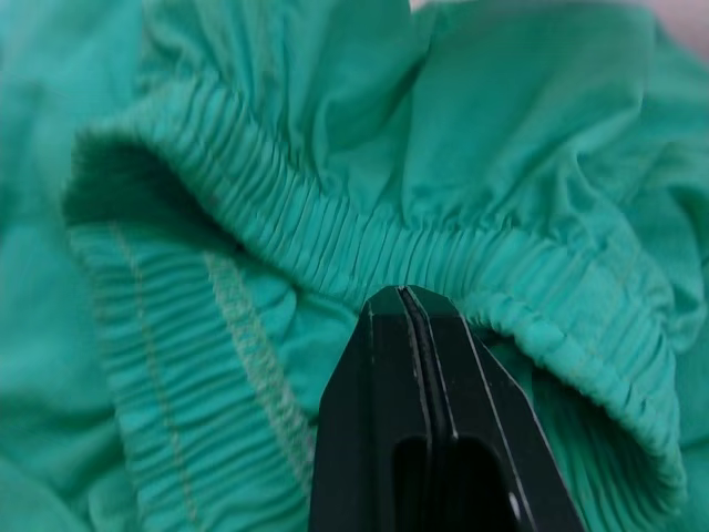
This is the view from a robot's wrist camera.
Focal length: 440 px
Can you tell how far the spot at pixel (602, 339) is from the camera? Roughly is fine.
~0.08 metres
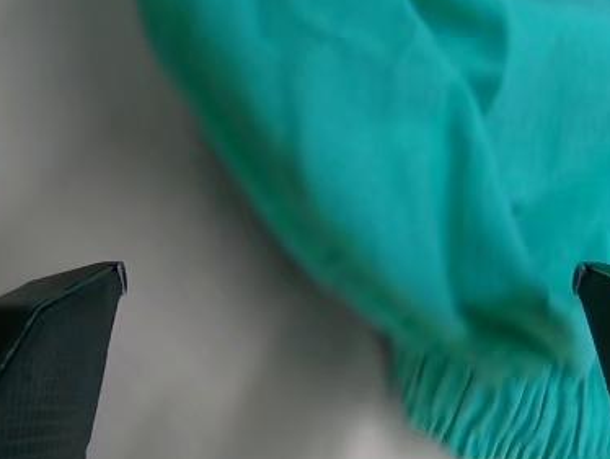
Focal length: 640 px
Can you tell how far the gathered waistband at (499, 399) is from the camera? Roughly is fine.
~0.12 metres
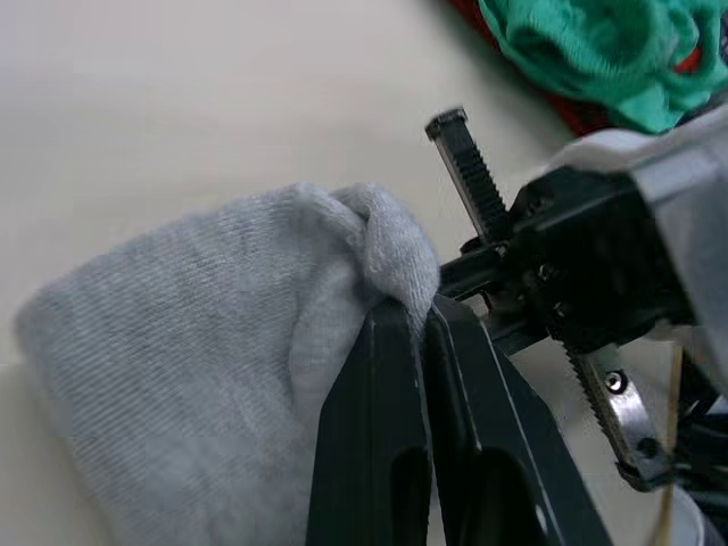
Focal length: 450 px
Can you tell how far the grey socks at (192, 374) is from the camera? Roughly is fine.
~0.09 metres
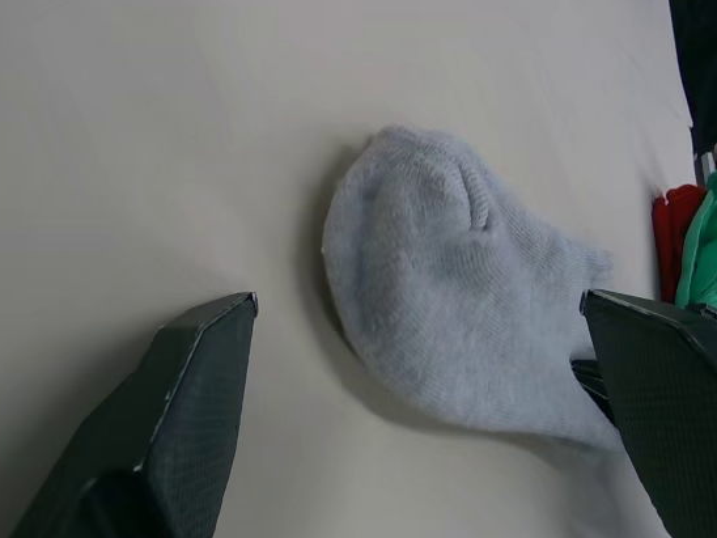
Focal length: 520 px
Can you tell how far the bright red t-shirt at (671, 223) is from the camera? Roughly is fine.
~0.39 metres
